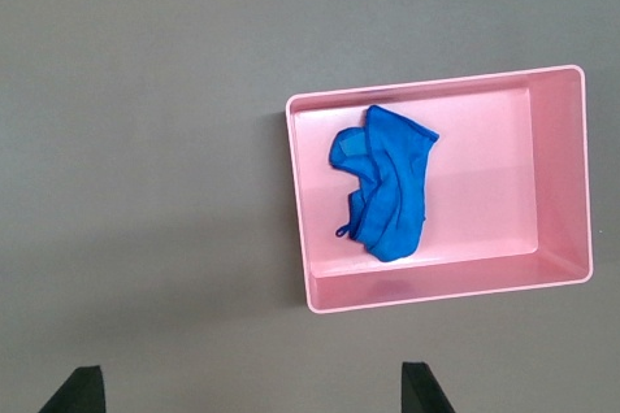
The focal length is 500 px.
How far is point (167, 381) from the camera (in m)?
0.677
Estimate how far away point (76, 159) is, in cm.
63.8
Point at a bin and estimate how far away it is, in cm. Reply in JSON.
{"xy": [555, 181], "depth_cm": 59.7}
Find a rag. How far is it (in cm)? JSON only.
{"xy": [386, 181], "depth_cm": 60.8}
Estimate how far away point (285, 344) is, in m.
0.671
